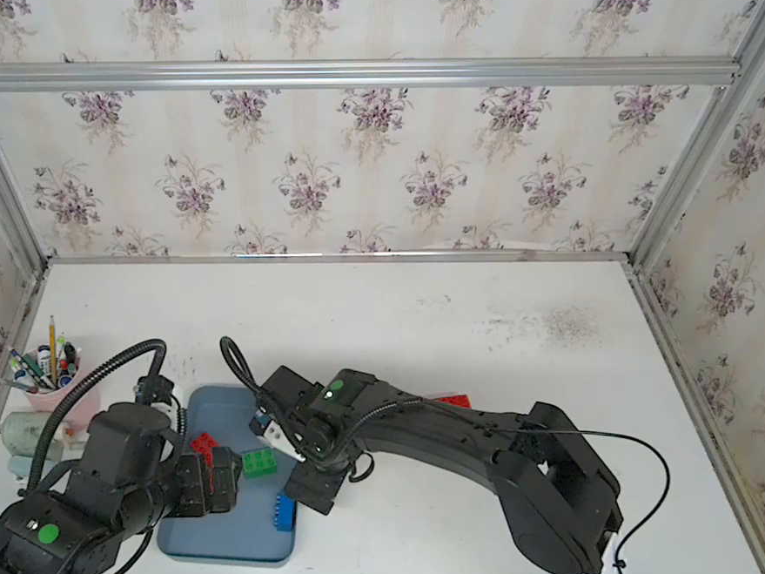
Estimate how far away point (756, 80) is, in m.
0.968
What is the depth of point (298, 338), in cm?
111.2
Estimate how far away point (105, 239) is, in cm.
124.2
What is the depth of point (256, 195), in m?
1.180
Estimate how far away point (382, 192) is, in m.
1.188
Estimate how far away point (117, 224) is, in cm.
122.0
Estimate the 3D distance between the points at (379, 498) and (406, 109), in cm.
63.0
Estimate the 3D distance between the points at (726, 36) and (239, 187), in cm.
80.8
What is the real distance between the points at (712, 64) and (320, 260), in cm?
72.5
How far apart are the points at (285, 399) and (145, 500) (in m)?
0.209
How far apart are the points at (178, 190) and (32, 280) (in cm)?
36.3
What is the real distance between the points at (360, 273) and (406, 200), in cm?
16.4
